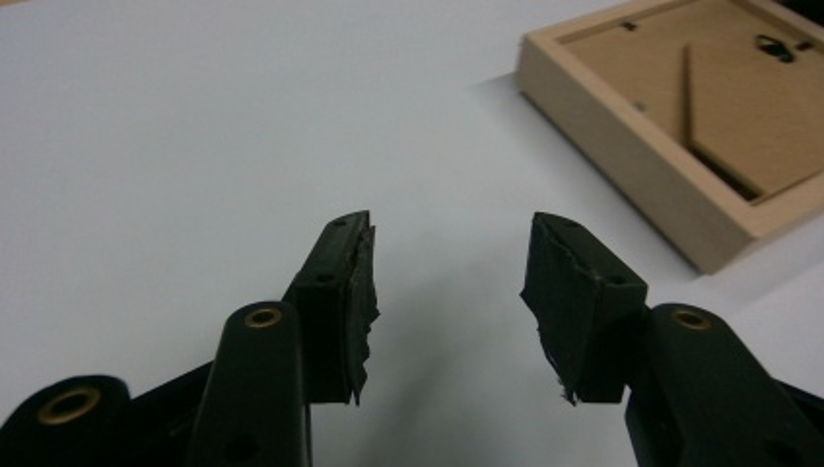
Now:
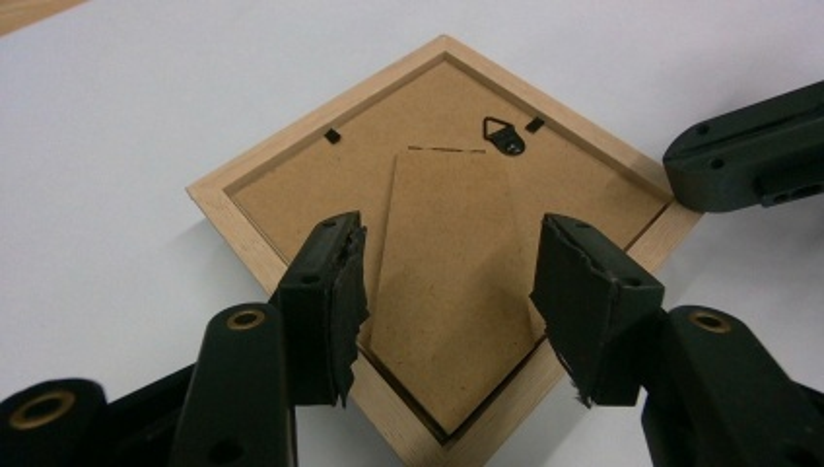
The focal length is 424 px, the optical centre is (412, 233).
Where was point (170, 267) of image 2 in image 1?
[475, 101]
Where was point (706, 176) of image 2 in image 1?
out of view
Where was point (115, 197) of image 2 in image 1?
[427, 52]
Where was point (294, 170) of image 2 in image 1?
[602, 41]
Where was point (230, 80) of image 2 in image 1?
out of view
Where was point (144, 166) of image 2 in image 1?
[447, 37]
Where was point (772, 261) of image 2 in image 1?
out of view
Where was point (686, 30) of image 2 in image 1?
out of view
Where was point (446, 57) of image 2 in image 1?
out of view
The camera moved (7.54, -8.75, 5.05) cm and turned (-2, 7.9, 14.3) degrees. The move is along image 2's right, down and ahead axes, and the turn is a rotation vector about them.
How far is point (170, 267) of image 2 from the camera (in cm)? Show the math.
In image 1: (475, 101)
Lens distortion: small
Corrected for the turn = (475, 101) rotated by (2, -7.9, -14.3) degrees = (381, 81)
Parallax in x = 381 - 170 = 211 px
Pixels from centre = 381 - 412 = -31 px
Depth = (focal length * move right - pixels from centre * move ahead) / parallax = (424 * 7.54 - (-31) * 5.05) / 211 = (3196.96 - (-156.55)) / 211 = 3353.51 / 211 = 15.9 cm
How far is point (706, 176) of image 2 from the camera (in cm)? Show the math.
In image 1: out of view, so can't triangulate
Estimated depth ~ 10.9 cm
